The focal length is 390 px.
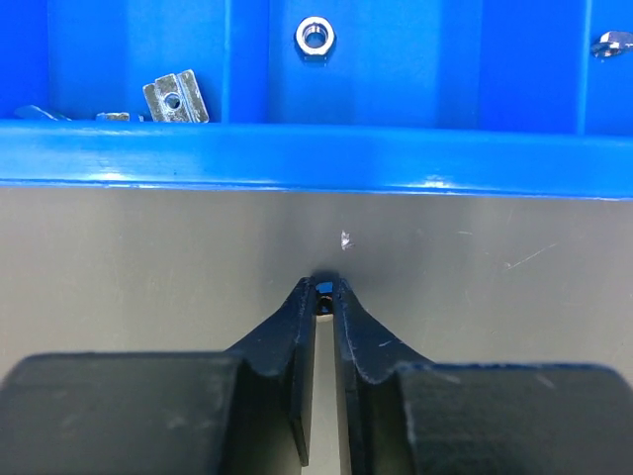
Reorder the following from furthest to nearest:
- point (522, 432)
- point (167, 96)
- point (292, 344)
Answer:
point (167, 96) → point (292, 344) → point (522, 432)

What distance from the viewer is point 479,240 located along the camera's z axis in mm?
152

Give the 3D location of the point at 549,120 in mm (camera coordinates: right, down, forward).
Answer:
(61, -32, 103)

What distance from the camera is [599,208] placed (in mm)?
151

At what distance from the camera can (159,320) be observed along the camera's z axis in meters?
0.153

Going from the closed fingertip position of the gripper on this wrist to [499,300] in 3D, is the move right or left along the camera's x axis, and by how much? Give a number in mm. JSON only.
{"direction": "right", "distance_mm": 70}

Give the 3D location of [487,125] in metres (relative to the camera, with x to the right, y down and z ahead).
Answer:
(0.060, -0.041, 0.139)

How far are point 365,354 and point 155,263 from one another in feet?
0.349

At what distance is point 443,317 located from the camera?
154 mm

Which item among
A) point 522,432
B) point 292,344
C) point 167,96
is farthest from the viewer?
point 167,96

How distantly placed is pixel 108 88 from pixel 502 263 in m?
0.166

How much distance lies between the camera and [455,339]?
0.154 metres

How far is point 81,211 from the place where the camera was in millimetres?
151

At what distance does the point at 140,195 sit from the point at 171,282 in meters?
0.036

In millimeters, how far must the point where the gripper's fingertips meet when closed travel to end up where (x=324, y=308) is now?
8

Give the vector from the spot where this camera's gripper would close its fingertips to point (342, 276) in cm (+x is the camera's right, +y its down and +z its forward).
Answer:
(0.7, -0.4, 0.4)

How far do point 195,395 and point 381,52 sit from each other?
142 mm

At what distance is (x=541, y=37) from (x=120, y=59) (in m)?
0.143

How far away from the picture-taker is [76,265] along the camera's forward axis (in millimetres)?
152

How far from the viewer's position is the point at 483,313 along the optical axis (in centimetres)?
15.3

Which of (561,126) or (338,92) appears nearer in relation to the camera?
(561,126)

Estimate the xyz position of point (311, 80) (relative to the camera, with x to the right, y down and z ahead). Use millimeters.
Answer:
(-4, -59, 144)

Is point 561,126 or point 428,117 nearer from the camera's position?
point 561,126

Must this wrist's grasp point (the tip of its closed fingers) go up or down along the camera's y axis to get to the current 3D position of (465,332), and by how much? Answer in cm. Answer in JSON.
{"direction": "down", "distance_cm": 1.9}

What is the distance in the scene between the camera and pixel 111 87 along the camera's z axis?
0.144 meters

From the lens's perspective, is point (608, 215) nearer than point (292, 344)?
No
